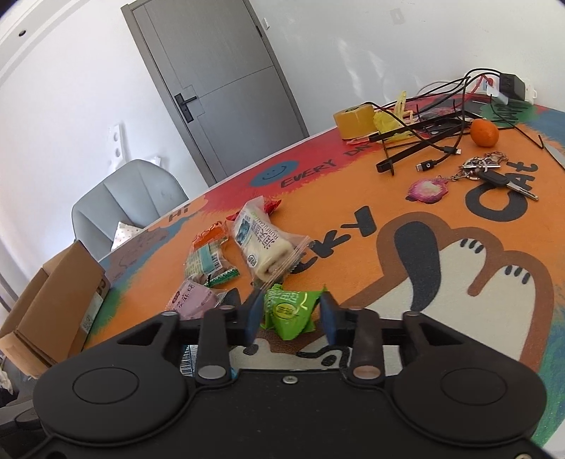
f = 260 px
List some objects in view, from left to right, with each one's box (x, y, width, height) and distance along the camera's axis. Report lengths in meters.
- gray chair: [72, 160, 116, 100]; 0.911 m
- purple snack packet: [166, 279, 53, 41]; 0.214 m
- red snack packet: [192, 221, 36, 29]; 0.317 m
- red snack packet: [226, 199, 56, 22]; 0.327 m
- packaged bread: [232, 196, 78, 92]; 0.216 m
- yellow tape roll: [333, 104, 43, 36]; 0.443 m
- pink keychain: [408, 177, 43, 27]; 0.244 m
- black charging cable: [416, 70, 81, 102]; 0.276 m
- orange fruit: [470, 119, 29, 28]; 0.254 m
- metal key: [474, 168, 65, 33]; 0.200 m

